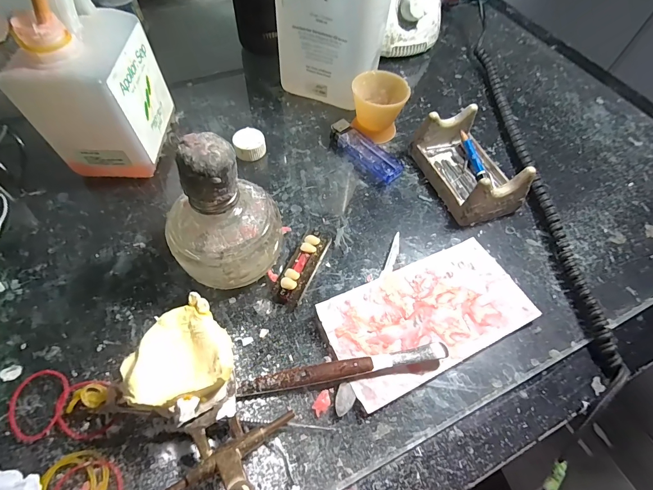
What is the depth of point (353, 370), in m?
0.21
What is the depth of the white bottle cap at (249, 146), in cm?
31.2
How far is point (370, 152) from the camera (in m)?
0.31
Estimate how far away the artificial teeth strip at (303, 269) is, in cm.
25.6
